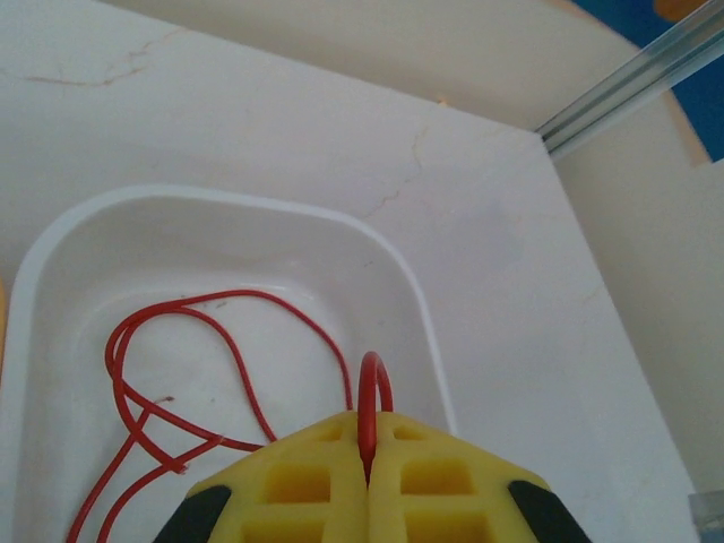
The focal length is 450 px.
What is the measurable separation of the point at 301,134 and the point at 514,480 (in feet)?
0.928

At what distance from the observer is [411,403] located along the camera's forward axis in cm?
21.6

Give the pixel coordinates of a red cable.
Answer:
(369, 391)

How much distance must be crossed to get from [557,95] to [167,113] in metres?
0.440

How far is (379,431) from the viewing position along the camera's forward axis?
0.266 ft

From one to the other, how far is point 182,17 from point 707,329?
0.571m

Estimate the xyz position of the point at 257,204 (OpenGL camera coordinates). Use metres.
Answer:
(-0.044, 0.028, -0.186)

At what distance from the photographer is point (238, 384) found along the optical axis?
21.4cm

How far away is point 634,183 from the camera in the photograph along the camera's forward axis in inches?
20.53

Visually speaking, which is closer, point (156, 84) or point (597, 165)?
point (156, 84)

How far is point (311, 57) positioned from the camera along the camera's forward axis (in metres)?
0.356

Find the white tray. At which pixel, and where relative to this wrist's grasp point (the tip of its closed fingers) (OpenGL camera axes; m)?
[226,201], offset (-0.056, 0.063, -0.085)

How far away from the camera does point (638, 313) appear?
1.715 feet

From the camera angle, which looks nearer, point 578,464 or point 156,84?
point 156,84

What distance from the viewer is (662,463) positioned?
41.5 centimetres

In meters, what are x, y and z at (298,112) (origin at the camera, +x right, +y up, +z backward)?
(-0.046, 0.112, -0.315)

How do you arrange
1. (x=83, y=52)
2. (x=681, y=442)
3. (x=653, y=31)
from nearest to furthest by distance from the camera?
(x=83, y=52) → (x=653, y=31) → (x=681, y=442)

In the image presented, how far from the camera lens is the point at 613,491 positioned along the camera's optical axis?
356 millimetres

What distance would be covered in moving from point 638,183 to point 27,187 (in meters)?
0.577
